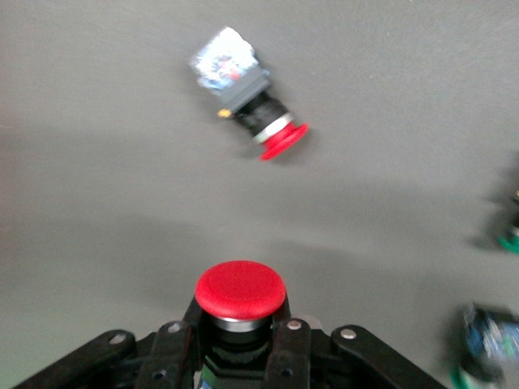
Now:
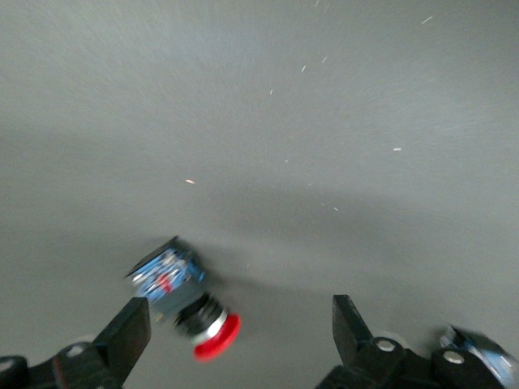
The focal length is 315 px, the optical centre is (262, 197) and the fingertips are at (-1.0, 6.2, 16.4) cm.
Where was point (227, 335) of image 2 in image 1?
[291, 135]
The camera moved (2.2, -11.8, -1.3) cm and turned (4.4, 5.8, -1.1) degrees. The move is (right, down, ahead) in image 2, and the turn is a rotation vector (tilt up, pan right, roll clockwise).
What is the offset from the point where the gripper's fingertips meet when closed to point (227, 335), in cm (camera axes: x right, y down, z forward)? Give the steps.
Match in image 1: (291, 135)
Lens distortion: small
With the camera's turn undone = (291, 135) rotated by (-4.4, -5.8, 1.1) degrees = (260, 160)
Disparity in y = 160 - 335 = -175 px
Pixels from centre = 160 - 197 = -37 px
Depth = (focal length * move down - pixels from centre * move ahead) / disparity = (315 * (-11.8) - (-37) * (-1.3)) / (-175) = (-3717 - 48.1) / (-175) = -3765.1 / (-175) = 21.5 cm
Right of the camera = (x - centre x) * depth / focal length = (227 - 262) * 21.5 / 315 = -2.4 cm
Down from the camera = (y - centre y) * depth / focal length = (335 - 197) * 21.5 / 315 = 9.4 cm
Offset = (right, down, depth) - fingertips = (-2.4, 9.4, 21.5) - (-1.0, 6.2, 16.4) = (-1.4, 3.2, 5.1) cm
Between the fingers? no
